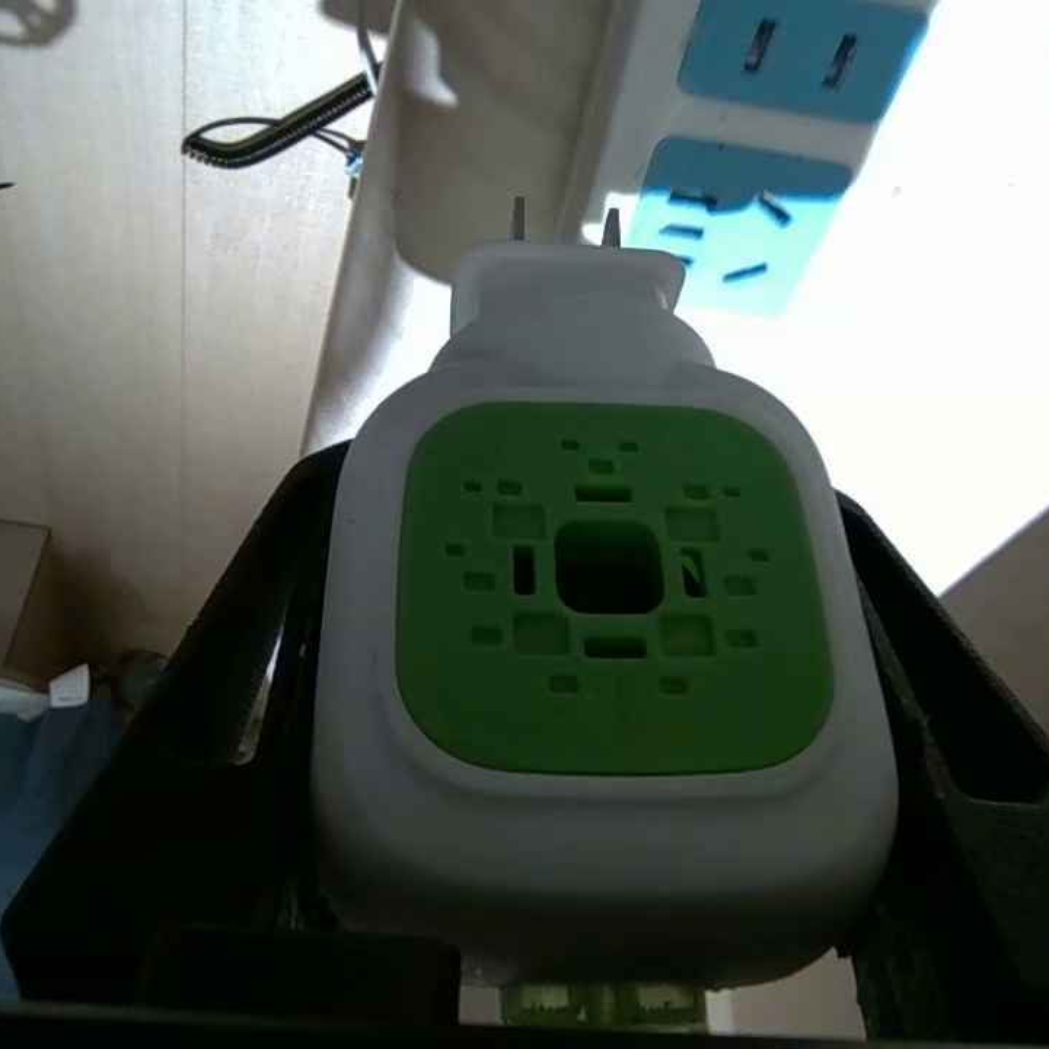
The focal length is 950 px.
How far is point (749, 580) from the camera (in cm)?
8.3
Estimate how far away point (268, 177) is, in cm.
105.8
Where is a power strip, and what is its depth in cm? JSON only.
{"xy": [746, 85], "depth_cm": 17.8}
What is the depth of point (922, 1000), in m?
0.074
